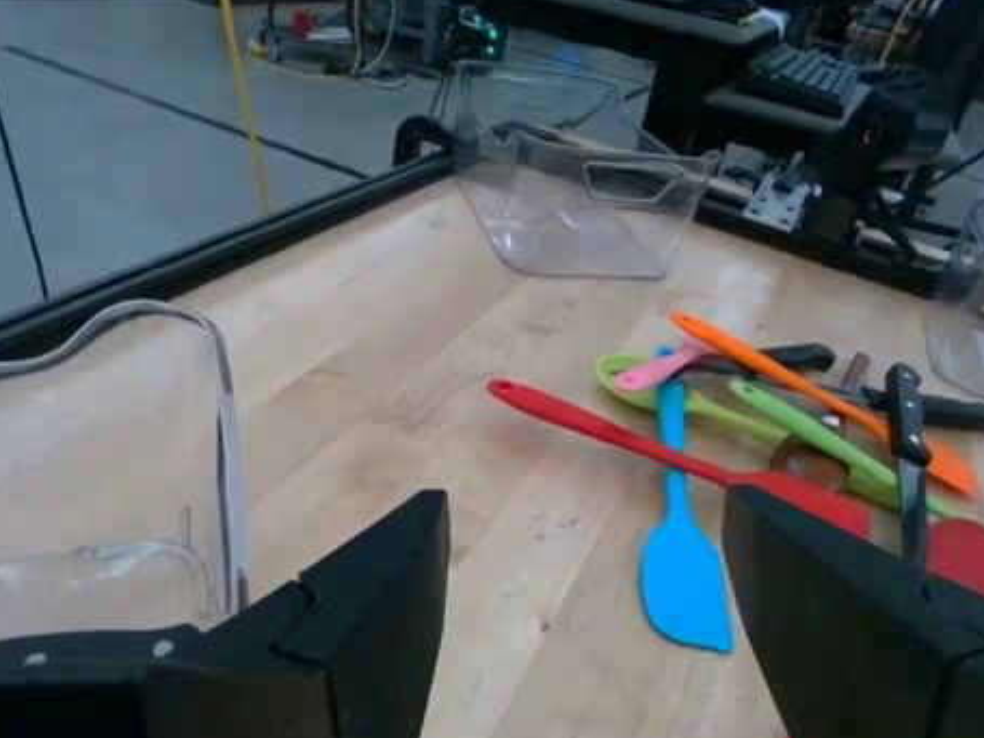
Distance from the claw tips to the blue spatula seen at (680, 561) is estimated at two hundred thirty-one millimetres.
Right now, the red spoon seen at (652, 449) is two hundred sixty-four millimetres from the gripper tips.
